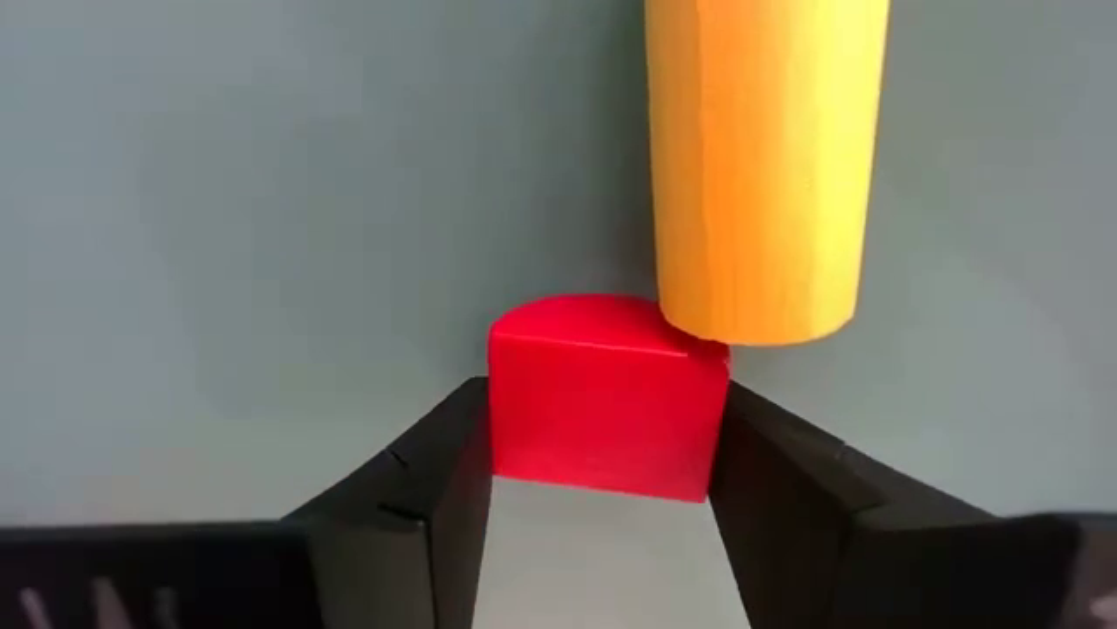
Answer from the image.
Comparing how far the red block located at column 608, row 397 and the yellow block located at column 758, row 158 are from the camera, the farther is the red block.
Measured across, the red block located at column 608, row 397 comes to 3.8cm.
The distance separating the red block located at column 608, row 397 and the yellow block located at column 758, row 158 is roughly 4.3cm.
